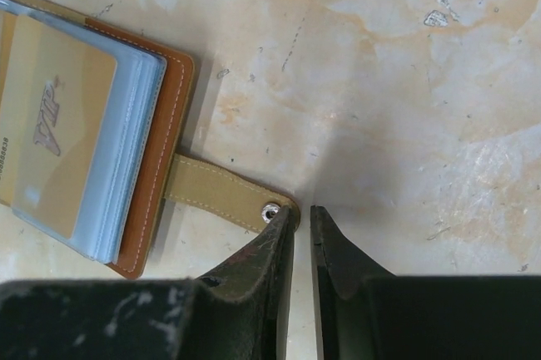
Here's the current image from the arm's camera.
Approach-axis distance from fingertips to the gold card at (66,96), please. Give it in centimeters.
4 cm
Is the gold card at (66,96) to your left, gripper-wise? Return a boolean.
true
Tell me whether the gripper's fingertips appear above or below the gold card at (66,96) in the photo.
below
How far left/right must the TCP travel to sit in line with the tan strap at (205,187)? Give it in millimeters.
43 mm to the left
